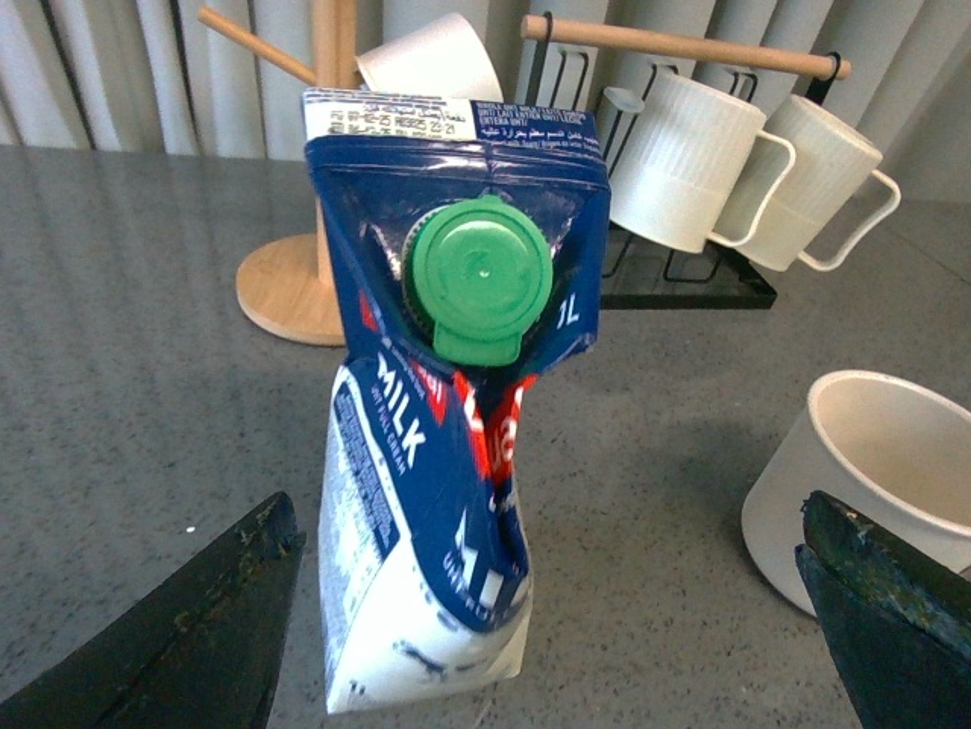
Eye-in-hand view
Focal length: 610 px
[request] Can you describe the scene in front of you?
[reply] A crumpled milk carton with a cap stands on a speckled grey countertop between two dark gripper fingers. Behind it are a wooden stand and a black rack with a wooden bar, both holding pale mugs. Another pale cup sits on the counter to the right.
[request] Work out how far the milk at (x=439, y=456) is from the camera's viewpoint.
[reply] ~14.5 centimetres
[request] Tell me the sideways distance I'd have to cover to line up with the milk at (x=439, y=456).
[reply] left by 2.0 centimetres
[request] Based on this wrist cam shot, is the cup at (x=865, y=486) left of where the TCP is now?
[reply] no
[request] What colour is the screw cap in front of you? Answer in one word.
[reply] Green
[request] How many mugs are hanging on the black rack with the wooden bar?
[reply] Two mugs
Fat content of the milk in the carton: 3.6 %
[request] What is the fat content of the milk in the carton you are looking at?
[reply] 3.6 %
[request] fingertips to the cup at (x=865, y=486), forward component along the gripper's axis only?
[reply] ~9.8 centimetres
